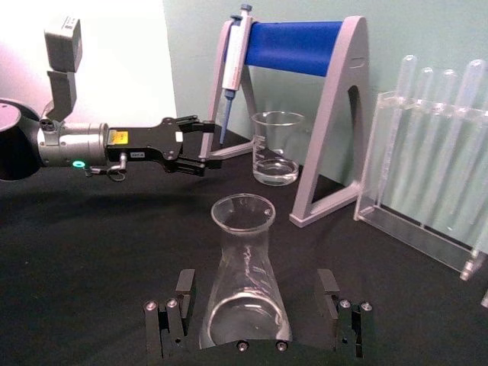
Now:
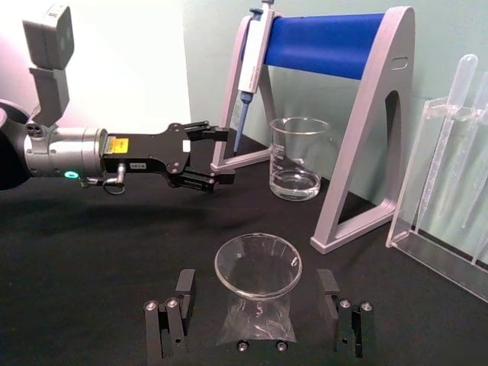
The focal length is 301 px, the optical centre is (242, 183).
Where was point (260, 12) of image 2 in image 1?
[240, 18]
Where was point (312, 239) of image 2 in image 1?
[290, 215]
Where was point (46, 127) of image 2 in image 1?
[58, 122]
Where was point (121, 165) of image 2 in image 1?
[123, 154]
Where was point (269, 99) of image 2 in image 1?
[250, 95]
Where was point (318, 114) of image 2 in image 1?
[294, 108]
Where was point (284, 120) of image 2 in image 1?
[264, 114]
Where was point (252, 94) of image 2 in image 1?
[234, 91]
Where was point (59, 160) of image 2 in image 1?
[68, 151]
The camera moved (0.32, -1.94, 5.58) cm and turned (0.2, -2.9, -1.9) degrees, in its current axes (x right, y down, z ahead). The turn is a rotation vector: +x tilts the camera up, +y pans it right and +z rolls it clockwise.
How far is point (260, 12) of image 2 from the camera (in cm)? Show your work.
Same point in image 1: (240, 18)
Lens distortion: small
Corrected for the turn = (240, 18) rotated by (-0.2, 2.9, 1.9) degrees = (261, 19)
Parallax in y = 19 - 12 = 7 px, too small to triangulate
Depth ≈ 42.7 cm
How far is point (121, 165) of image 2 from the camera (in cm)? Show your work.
Same point in image 1: (123, 154)
Lens distortion: small
Corrected for the turn = (123, 154) rotated by (-0.2, 2.9, 1.9) degrees = (141, 152)
Parallax in x = 141 - 121 = 20 px
Pixels from centre = 141 - 242 = -101 px
Depth = (focal length × move right - pixels from centre × move ahead) / parallax = (301 × 0.32 - (-101) × 5.58) / 20 = (96.32 - (-563.58)) / 20 = 659.9 / 20 = 33.0 cm
